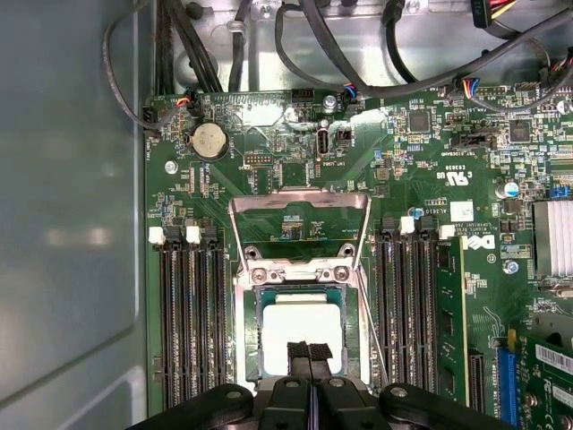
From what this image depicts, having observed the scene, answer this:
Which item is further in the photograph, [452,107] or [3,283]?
[452,107]

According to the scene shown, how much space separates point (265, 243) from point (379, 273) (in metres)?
0.067

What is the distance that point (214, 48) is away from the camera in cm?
22.9

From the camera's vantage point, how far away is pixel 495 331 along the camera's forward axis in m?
0.201

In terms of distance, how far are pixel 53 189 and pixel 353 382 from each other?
0.128 metres

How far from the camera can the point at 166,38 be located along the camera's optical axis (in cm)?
22.7

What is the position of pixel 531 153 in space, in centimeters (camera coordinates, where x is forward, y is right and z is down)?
(20.4, 14.2, -3.8)

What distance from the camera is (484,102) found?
19.0 centimetres

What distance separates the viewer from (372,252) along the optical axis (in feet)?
0.666

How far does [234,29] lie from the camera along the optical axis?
22.3cm

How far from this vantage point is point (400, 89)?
199mm

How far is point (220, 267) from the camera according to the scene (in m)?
0.203

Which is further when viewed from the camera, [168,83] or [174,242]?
[168,83]

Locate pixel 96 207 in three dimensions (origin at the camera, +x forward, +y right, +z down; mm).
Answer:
(161, -87, -6)

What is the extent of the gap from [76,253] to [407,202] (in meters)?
0.170

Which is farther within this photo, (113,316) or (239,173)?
(239,173)

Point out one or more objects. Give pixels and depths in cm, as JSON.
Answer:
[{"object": "cpu cover", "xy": [300, 198], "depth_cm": 20.6}]

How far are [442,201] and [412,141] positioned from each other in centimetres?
3.9
